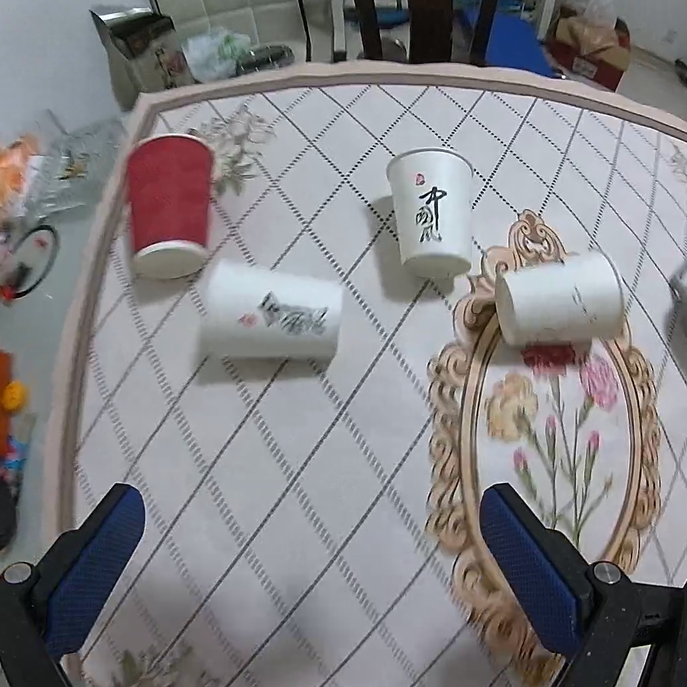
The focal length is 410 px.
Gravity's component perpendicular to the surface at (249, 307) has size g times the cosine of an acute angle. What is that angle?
20°.

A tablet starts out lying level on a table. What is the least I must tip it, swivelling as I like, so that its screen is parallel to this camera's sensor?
18°.

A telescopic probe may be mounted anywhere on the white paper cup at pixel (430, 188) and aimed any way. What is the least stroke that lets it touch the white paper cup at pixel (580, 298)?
2.3 centimetres.

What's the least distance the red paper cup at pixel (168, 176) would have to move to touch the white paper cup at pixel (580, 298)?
22.4 centimetres.

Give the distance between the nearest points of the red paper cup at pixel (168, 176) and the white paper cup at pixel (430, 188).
14.9 centimetres.

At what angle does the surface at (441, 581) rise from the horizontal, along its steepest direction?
0°.

